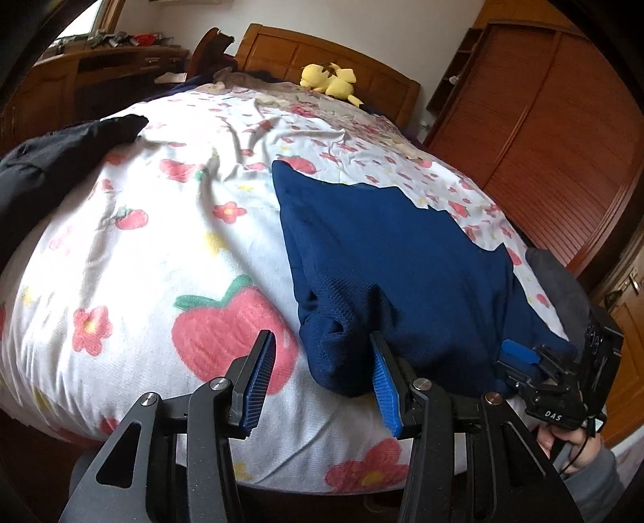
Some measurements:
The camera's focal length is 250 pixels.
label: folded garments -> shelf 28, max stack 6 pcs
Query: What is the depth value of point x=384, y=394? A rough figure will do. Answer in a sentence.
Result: Measured from the camera, point x=384, y=394 is 3 inches away.
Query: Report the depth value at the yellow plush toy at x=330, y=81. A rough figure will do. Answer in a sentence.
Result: The yellow plush toy at x=330, y=81 has a depth from the camera of 55 inches.
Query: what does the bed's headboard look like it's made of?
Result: The headboard looks like it's made of wood.
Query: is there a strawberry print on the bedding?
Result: Yes, the bedding has a strawberry print.
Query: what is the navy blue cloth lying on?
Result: The navy blue cloth is lying on the bed, on top of the white patterned bedding.
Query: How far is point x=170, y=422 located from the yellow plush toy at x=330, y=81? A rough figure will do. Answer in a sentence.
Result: The direct distance between point x=170, y=422 and the yellow plush toy at x=330, y=81 works out to 76 inches.
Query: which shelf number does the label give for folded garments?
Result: shelf 28
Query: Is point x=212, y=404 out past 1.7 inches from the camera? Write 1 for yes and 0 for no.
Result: 1
